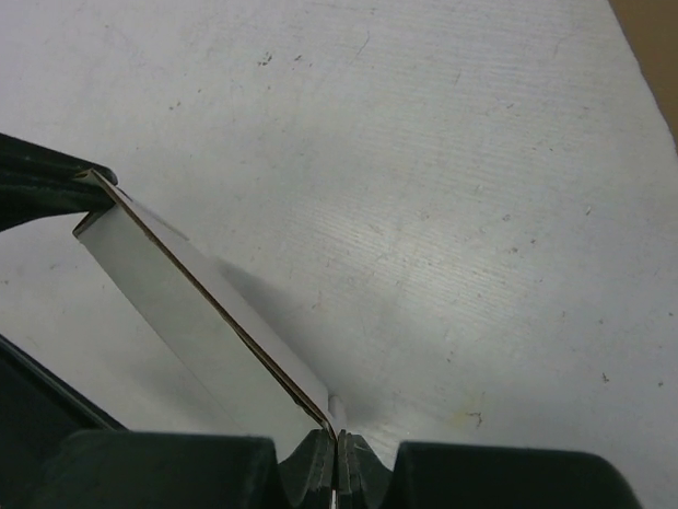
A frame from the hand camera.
(1) Relative to the camera, is point (60, 404) nearer than point (92, 252)? (yes/no)
Solution: No.
(2) Please report the distance between the lens and point (228, 198).
Solution: 28.6 cm.
(3) 60 cm — is point (188, 428) closer than that to the camera? (yes/no)
Solution: Yes.
(4) What distance separates point (325, 332) from the camera?
Solution: 24.6 cm.
(5) Range to point (536, 36)?
Solution: 23.7 cm.
(6) What distance is point (247, 138) from the camera at?
Solution: 29.0 cm.
